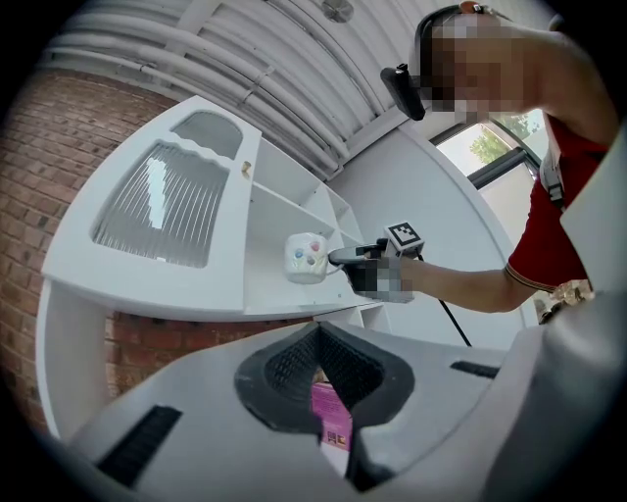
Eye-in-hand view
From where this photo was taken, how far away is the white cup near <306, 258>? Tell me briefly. Depth: 29.2cm.
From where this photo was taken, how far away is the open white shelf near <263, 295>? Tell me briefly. Depth: 51.0cm.
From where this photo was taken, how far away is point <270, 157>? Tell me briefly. Depth: 58.8cm.
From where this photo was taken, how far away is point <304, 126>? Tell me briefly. Depth: 107.2cm.
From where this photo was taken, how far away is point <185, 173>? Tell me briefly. Depth: 21.7cm.
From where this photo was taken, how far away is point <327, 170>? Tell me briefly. Depth: 139.6cm.
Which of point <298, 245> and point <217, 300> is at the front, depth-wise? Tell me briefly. Going with point <217, 300>.
